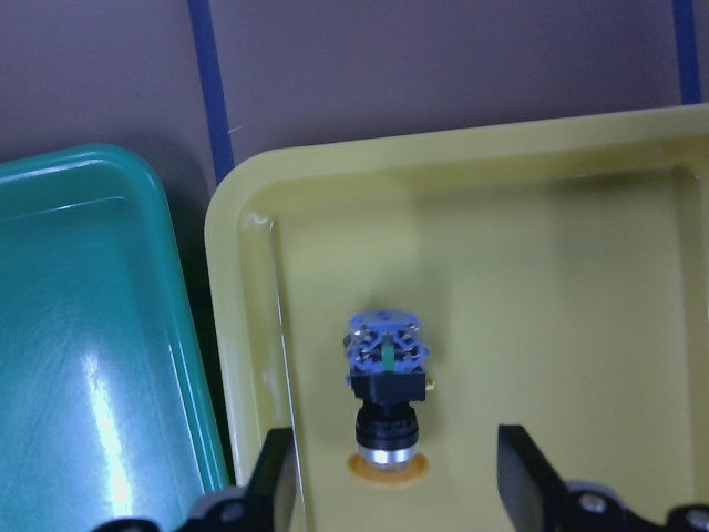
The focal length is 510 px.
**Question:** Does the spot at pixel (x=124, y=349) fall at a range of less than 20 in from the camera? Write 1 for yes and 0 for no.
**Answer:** 1

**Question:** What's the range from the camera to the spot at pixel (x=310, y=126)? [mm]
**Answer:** 249 mm.

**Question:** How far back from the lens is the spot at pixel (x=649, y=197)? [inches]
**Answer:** 9.9 in.

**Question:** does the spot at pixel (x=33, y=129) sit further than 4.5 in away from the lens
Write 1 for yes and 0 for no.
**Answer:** 1

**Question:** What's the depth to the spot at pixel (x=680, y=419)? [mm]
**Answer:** 261 mm.

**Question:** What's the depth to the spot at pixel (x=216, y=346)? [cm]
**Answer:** 24.2 cm.

